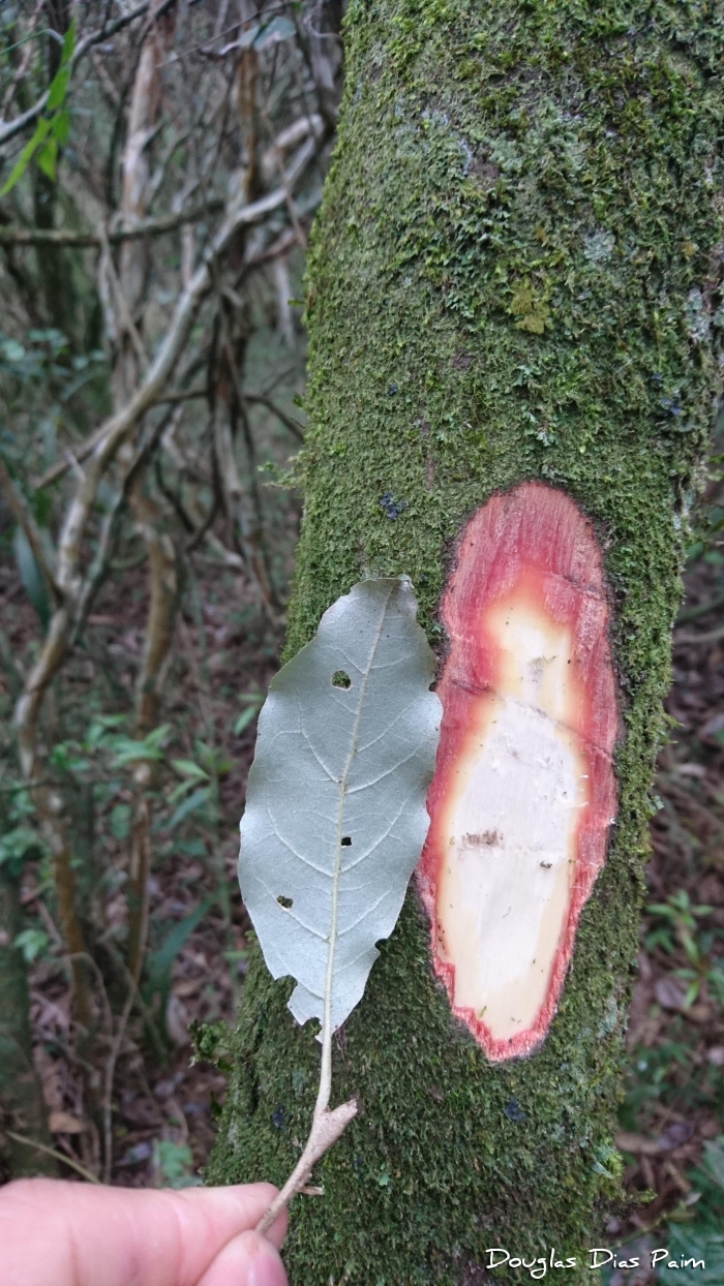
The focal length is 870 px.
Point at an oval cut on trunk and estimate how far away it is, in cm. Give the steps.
Location: (521, 765)
Edges: (501, 1059), (537, 483)
Span in pixels = √((537 − 501)² + (1059 − 483)²) = 577 px
Real span ≈ 11.5 cm
Distance from the camera = focal length × real span ÷ span in pixels = 870 × 11.5 ÷ 577 = 17.3 cm
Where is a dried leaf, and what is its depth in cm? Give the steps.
Location: (339, 795)
Edges: (301, 1018), (374, 583)
Span in pixels = √((374 − 301)² + (1018 − 583)²) = 441 px
Real span ≈ 8.9 cm
Distance from the camera = focal length × real span ÷ span in pixels = 870 × 8.9 ÷ 441 = 17.6 cm
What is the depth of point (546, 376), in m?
0.17
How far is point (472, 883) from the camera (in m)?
0.17
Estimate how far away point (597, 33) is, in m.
0.17
